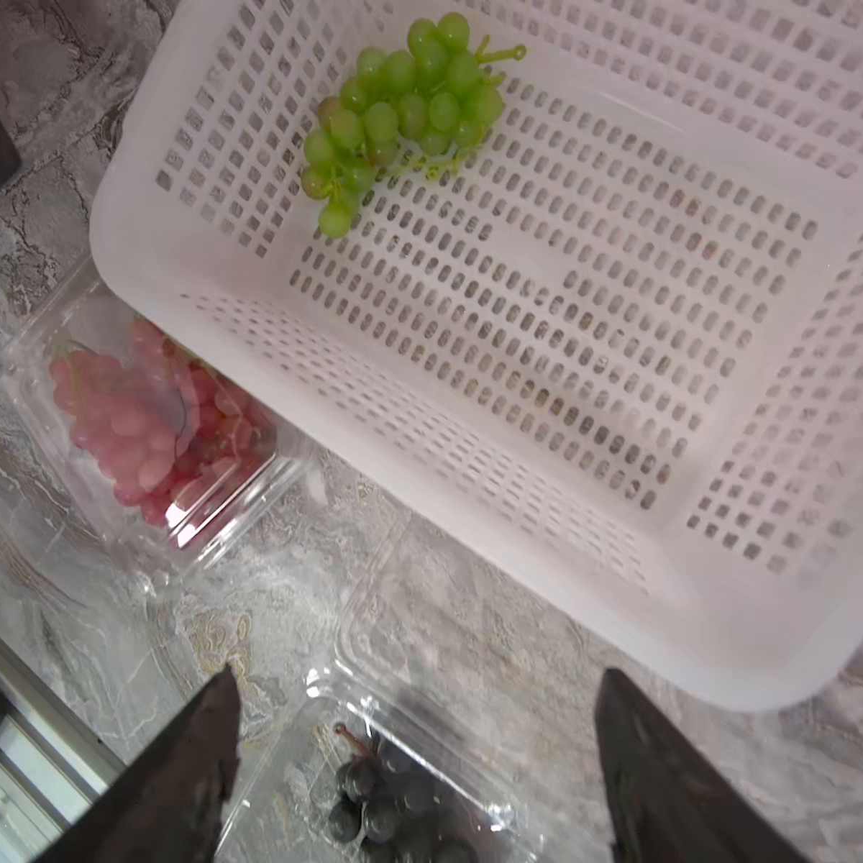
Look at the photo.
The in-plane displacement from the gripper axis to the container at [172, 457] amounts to 136 millimeters left and 50 millimeters down.
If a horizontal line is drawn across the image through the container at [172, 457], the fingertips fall below it.
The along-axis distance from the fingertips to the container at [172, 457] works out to 173 millimeters.
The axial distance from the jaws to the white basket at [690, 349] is 200 millimeters.
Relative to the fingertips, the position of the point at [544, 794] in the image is lower.
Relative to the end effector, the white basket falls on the right.
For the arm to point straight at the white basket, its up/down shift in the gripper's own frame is 1 millimeter up.
